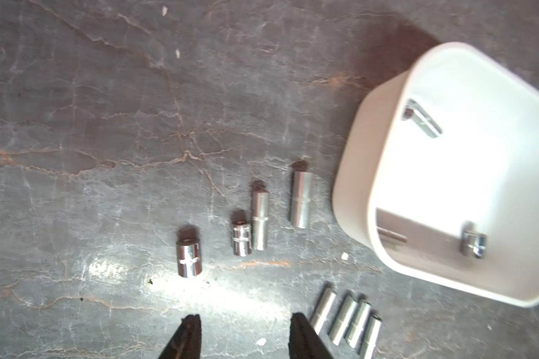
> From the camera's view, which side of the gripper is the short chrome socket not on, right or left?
left
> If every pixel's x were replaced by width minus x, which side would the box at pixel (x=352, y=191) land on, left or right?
left
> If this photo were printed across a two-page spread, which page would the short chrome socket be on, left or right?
right
